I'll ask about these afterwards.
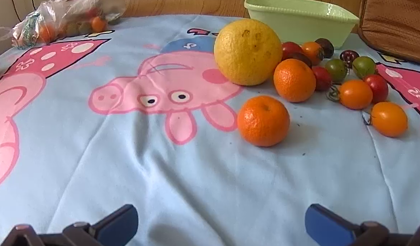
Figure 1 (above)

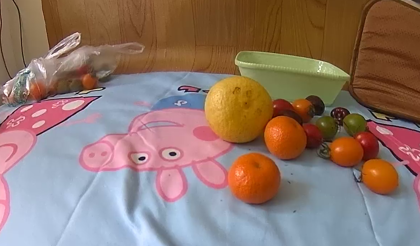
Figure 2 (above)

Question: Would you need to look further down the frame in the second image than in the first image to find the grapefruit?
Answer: yes

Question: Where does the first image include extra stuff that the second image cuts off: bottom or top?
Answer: bottom

